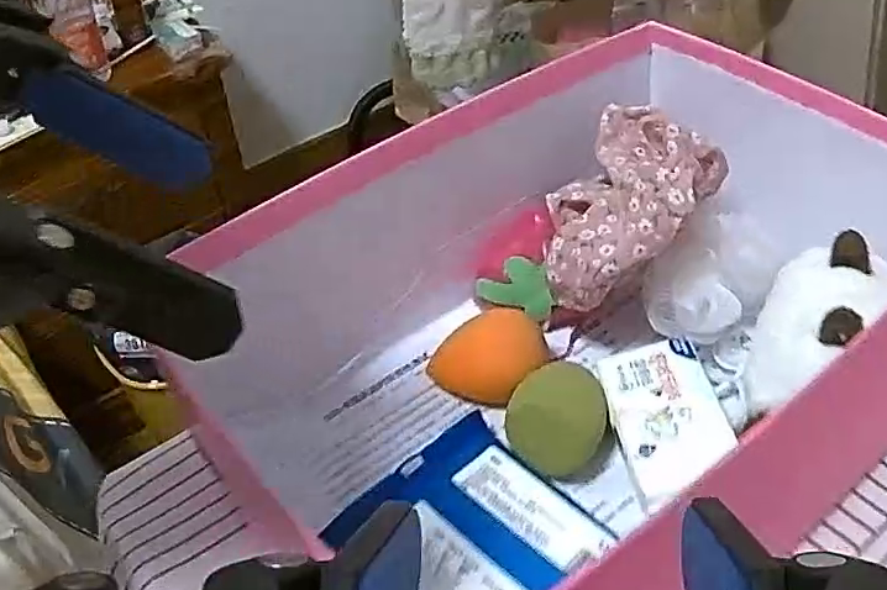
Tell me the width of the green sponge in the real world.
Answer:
Approx. 0.039 meters.
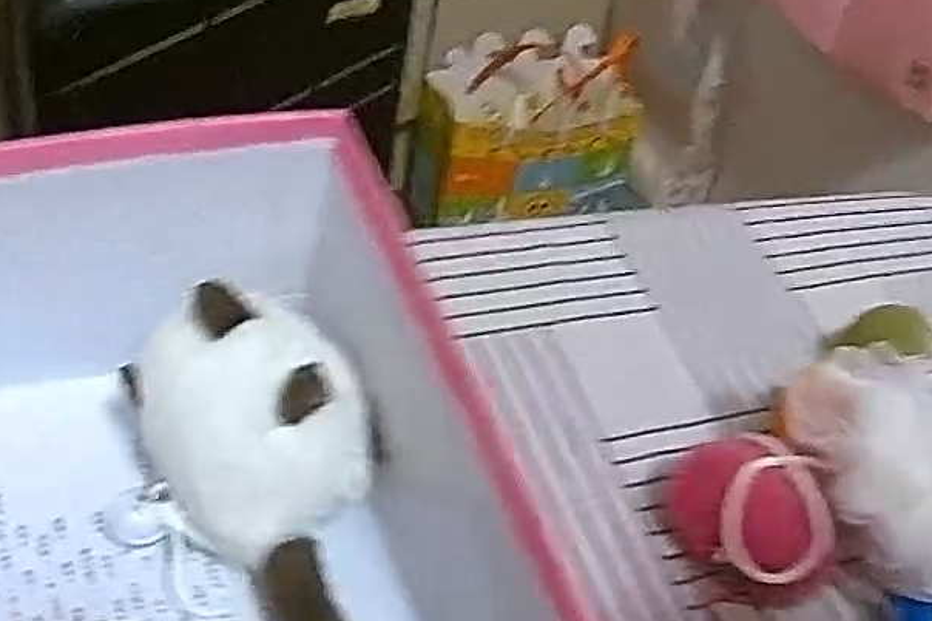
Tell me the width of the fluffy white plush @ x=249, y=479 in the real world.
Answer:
Approx. 0.065 meters.
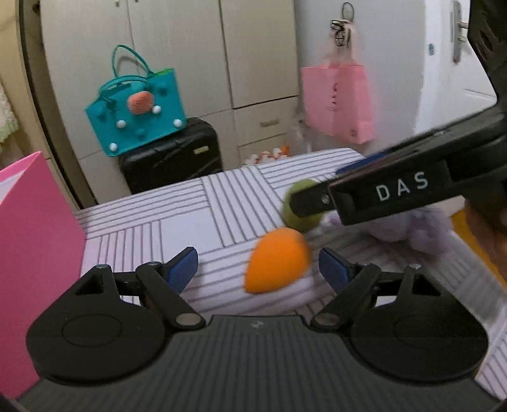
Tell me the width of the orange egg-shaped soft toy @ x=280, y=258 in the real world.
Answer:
Approx. 0.046 meters.
